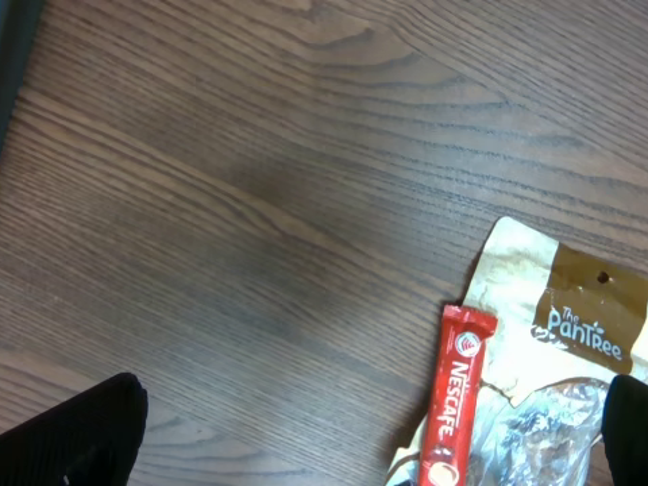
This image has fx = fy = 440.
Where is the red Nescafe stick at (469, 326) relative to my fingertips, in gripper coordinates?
0.062 m right, 0.096 m down, 0.154 m forward
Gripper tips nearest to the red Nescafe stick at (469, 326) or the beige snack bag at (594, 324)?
The red Nescafe stick
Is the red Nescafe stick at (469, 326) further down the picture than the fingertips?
No
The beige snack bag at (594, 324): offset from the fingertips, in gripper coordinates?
0.143 m right, 0.096 m down, 0.157 m forward
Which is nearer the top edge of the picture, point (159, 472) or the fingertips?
The fingertips
